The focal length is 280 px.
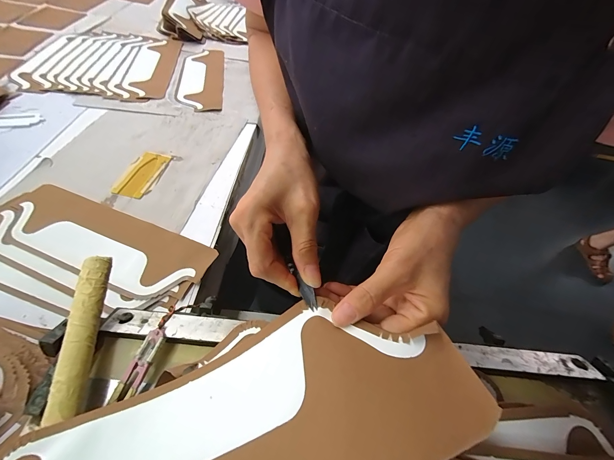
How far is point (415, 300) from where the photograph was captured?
201 millimetres

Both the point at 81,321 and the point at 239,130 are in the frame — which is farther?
the point at 239,130

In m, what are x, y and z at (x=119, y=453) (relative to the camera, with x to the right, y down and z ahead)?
(-0.147, 0.175, 0.218)

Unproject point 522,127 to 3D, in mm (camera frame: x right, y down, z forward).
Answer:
(137, -65, 177)

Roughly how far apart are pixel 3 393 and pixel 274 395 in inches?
12.20

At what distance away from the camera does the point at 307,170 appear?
8.73 inches

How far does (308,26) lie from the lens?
0.196m

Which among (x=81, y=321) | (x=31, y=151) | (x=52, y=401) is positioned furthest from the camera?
(x=31, y=151)

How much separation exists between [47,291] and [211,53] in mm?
950

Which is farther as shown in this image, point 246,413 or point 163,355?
point 163,355

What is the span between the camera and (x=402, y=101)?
19.2 centimetres

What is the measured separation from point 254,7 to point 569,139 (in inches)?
12.17

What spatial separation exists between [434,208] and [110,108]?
917mm

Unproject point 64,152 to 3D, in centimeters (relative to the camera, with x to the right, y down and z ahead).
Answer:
(-56.5, -18.1, 64.8)

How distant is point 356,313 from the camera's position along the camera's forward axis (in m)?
0.201

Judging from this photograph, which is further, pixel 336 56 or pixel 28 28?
pixel 28 28

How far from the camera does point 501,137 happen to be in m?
0.182

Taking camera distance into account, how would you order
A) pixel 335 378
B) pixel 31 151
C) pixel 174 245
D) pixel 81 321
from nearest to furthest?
pixel 335 378 → pixel 81 321 → pixel 174 245 → pixel 31 151

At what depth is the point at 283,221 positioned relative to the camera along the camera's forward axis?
8.61 inches

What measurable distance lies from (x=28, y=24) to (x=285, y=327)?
159.2 centimetres

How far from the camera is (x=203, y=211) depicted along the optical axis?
57.8 cm

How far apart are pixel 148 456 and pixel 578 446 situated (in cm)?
36.3

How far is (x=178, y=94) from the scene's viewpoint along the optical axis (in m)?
0.840
